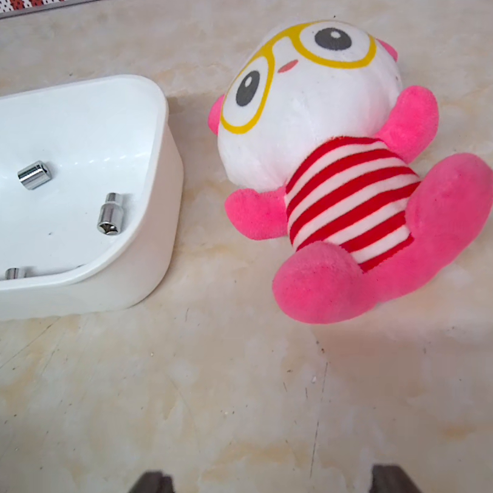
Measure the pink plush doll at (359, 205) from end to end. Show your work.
Actual size ≈ 16.5 cm
Endpoints: (248, 62), (422, 285)
Size in pixels = sqrt((422 - 248)^2 + (285 - 62)^2) = 283 px
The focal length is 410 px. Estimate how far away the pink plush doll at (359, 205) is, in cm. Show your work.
Depth = focal length * actual size / size in pixels = 410 * 16.5 / 283 = 23.9 cm
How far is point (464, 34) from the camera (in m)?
0.355
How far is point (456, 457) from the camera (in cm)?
20.6
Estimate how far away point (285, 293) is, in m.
0.199
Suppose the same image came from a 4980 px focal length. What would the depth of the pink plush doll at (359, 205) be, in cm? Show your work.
Depth = focal length * actual size / size in pixels = 4980 * 16.5 / 283 = 290.4 cm
